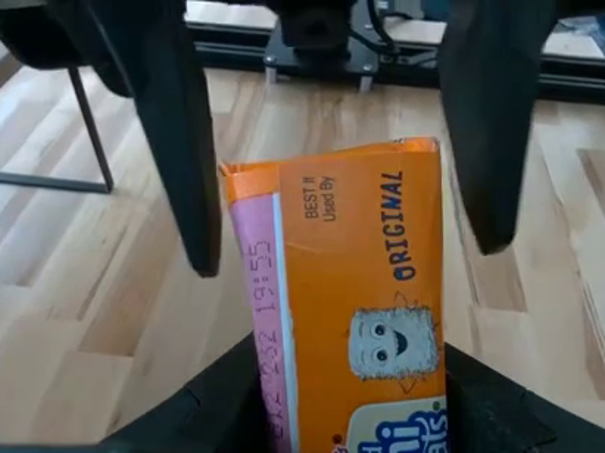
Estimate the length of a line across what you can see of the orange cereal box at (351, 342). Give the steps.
True span ≈ 2.9 cm
Edges: (258, 355), (441, 331)
Span in the image = √((441 − 258)² + (355 − 331)²) = 185 px
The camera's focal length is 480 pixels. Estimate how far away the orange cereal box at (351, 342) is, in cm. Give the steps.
Distance from the camera = focal length × true span / span in the image = 480 × 2.9 / 185 = 7.5 cm
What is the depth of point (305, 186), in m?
0.075
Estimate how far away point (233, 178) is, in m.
0.078
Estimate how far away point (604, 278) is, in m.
0.369
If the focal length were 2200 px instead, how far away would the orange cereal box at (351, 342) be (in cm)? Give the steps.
Distance from the camera = focal length × true span / span in the image = 2200 × 2.9 / 185 = 34.5 cm
